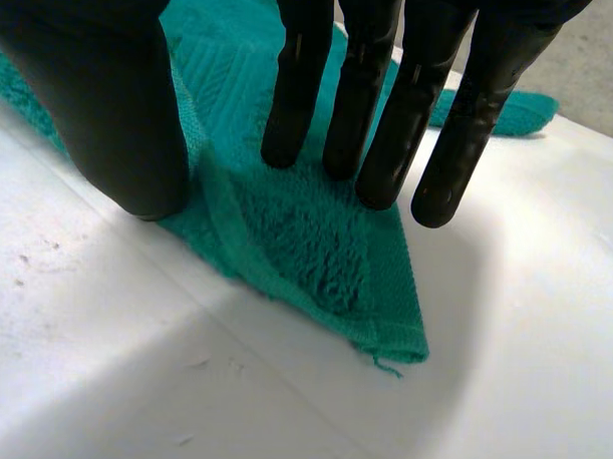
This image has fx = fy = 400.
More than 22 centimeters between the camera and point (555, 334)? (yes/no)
No
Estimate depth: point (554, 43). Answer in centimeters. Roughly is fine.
Somewhere near 47 centimeters.
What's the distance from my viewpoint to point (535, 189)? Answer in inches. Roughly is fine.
About 9 inches.
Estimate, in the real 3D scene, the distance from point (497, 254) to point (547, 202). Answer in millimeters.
Straight line: 83 millimeters.
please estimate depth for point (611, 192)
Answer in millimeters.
It's roughly 253 millimeters from the lens.
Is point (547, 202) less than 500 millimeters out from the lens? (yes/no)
Yes
